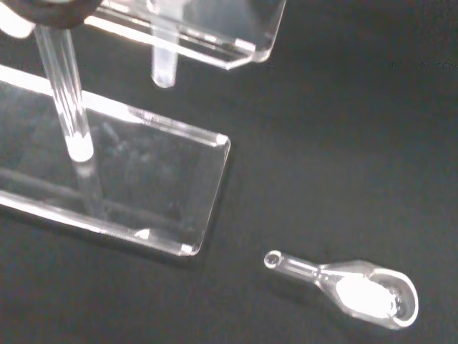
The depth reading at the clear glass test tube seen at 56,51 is 21.9 cm.
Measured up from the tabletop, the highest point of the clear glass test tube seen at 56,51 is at 12.3 cm.
